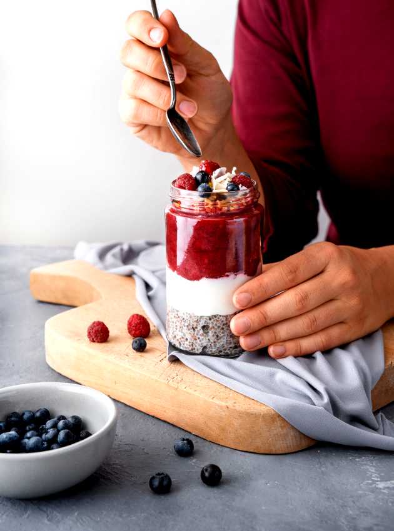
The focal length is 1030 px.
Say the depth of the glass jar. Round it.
Maybe 32in.
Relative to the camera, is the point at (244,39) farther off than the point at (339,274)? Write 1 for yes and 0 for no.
1
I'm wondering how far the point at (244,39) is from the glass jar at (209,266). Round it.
About 15in, straight-line.
